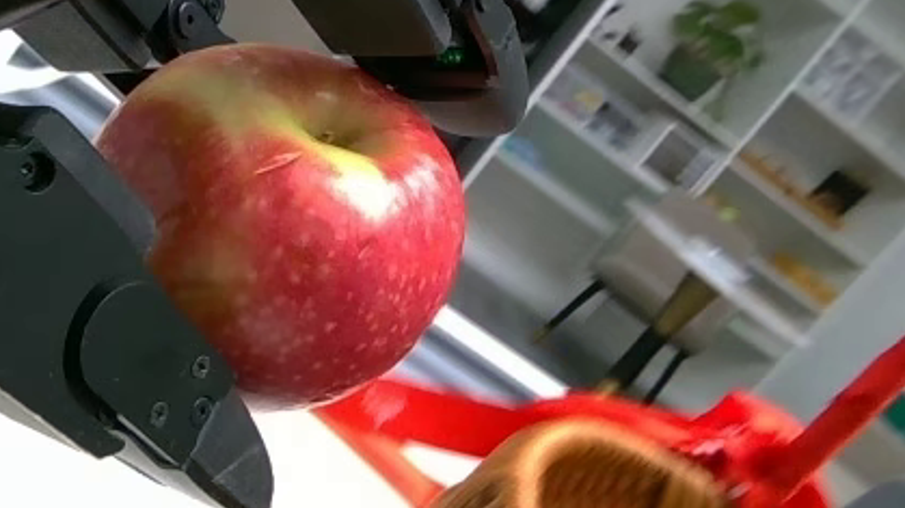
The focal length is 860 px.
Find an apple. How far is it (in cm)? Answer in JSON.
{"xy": [284, 212], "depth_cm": 13.7}
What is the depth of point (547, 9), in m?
3.797
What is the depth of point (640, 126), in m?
3.851
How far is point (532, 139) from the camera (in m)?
3.904
